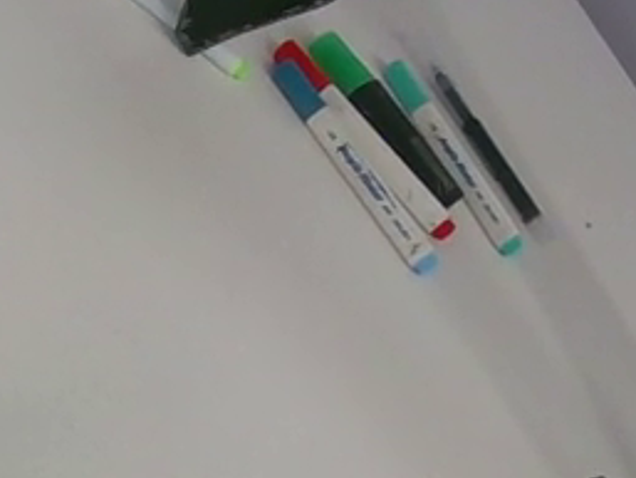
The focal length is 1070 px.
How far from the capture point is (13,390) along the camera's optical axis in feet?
1.092

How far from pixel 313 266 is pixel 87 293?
0.374 feet

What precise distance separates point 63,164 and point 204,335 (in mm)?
84

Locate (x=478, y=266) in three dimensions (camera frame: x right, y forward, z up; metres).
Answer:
(0.079, 0.532, -0.015)

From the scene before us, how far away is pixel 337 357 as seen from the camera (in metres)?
0.431

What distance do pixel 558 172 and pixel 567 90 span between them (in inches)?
3.85

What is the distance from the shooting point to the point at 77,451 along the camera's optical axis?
332 mm

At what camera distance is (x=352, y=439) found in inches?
16.09

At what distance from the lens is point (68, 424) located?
336 millimetres

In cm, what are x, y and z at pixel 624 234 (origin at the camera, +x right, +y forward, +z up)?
(18.2, 64.6, 0.1)

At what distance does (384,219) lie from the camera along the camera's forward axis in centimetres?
50.5

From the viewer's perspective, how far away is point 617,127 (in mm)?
728

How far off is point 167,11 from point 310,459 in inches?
8.83

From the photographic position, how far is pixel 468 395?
0.467 meters

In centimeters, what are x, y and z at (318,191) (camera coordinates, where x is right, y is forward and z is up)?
(-0.1, 49.1, 2.0)

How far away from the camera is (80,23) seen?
1.514ft
